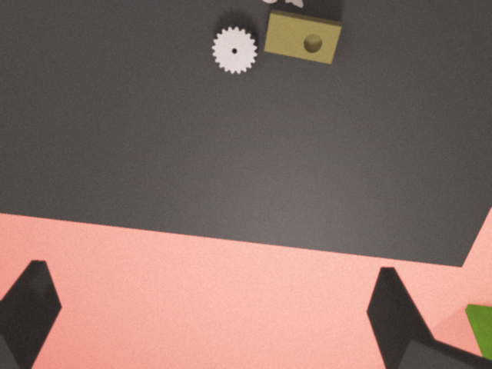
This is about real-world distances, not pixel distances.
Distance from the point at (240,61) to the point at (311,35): 7.5 cm
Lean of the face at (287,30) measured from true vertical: 90°
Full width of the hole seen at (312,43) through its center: 1.8 cm
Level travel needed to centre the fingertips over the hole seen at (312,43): 2.8 cm
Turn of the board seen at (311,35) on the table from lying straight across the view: 8°
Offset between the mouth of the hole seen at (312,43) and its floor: 0.7 cm
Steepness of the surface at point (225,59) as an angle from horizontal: 0°
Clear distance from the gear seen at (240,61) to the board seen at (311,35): 0.8 cm
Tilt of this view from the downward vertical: 36°
